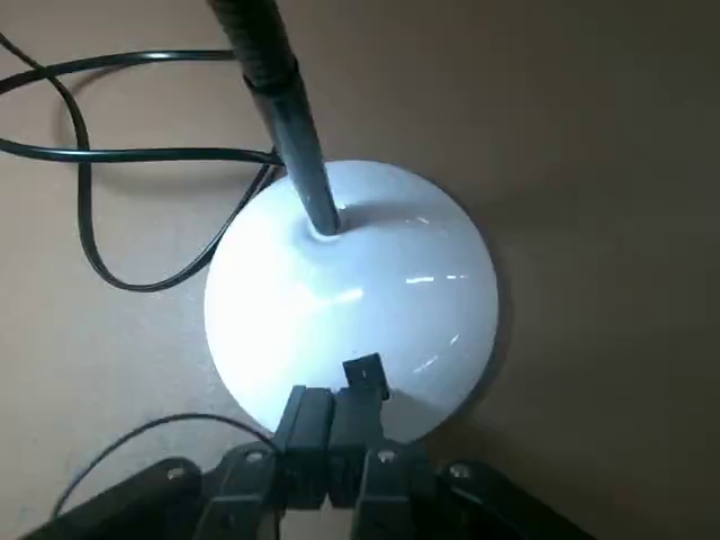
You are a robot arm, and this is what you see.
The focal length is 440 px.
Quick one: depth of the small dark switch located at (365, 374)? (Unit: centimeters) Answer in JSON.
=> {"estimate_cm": 17.7}
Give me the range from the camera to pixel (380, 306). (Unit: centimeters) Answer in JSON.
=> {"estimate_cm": 19.6}
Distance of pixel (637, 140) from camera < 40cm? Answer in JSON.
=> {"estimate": true}
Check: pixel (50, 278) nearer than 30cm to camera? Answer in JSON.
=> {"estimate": true}
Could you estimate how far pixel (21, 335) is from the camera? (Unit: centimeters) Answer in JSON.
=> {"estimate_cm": 21.9}
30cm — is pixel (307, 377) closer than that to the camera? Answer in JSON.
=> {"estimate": true}
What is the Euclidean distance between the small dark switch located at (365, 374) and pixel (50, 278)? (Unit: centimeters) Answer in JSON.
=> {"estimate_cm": 17.4}
